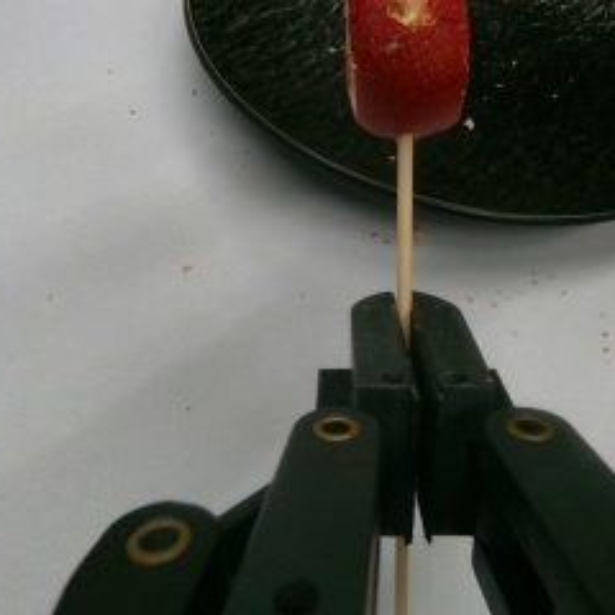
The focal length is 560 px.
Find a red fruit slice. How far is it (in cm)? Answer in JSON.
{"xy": [406, 32], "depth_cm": 8.2}
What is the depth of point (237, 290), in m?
0.16
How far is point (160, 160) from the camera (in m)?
0.18
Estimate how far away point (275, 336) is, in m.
0.15
